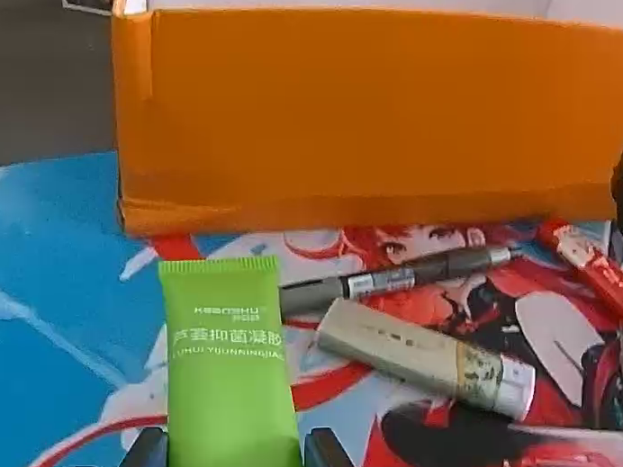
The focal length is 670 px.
Of the beige tube at <421, 357> and the open orange box at <421, 110>, the more compact one in real life is the beige tube.
The side of the image the beige tube at <421, 357> must move toward to reach the green tube at <232, 425> is the left.
If the robot picked up the green tube at <232, 425>, it would carry it to the open orange box at <421, 110> by moving it to the right in the frame.
If the grey pen at <394, 281> were picked up and set down at the green tube at <232, 425>, it would have traveled across the image to the left.
The horizontal direction the red pen at <606, 285> must move in the image to reach the green tube at <232, 425> is left.
The vertical direction in the picture that takes the beige tube at <421, 357> to the grey pen at <394, 281> is up.
